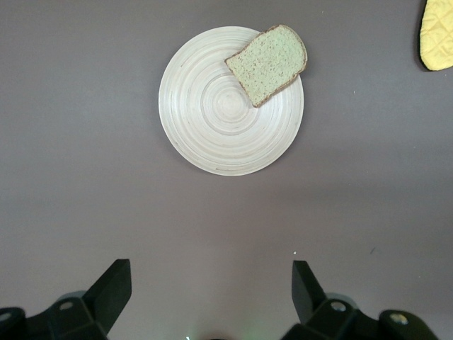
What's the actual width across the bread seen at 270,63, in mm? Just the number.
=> 140
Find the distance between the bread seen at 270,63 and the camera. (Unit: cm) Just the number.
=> 54.1
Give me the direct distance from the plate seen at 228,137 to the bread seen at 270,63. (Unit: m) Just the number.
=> 0.174
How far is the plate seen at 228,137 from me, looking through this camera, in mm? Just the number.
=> 608
